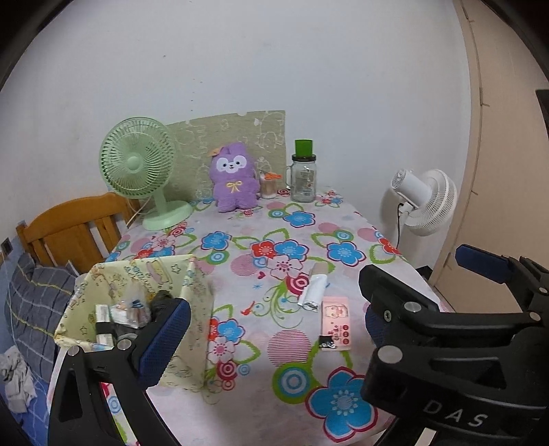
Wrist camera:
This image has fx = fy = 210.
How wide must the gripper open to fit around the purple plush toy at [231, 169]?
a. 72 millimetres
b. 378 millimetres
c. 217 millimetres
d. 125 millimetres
d.
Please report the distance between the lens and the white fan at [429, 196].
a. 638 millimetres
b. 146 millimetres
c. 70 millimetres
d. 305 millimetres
a.
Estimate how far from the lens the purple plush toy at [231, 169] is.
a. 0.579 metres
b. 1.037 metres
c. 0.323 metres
a.
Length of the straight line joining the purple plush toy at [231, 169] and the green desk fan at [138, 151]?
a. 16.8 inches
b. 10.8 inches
b.
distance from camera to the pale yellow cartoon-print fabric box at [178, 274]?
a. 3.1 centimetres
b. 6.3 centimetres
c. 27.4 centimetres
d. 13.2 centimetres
c.
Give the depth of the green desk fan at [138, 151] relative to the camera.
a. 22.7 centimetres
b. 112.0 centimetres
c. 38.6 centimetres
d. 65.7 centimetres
c.
